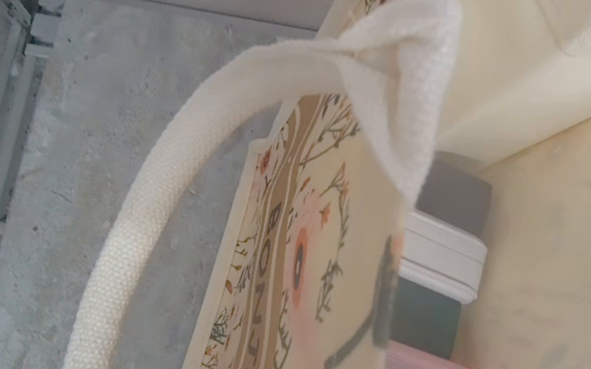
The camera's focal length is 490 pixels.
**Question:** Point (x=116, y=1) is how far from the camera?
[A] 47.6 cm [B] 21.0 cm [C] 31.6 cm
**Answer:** A

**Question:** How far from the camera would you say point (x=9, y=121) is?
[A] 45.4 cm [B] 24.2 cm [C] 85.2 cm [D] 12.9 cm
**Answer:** A

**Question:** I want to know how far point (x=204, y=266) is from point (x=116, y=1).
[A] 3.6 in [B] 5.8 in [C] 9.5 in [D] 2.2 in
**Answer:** C

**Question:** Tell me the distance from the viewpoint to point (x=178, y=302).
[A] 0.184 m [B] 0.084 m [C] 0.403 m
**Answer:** C

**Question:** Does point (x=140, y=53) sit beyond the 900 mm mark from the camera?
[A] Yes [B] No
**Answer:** B

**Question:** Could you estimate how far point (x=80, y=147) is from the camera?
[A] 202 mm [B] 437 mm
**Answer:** B

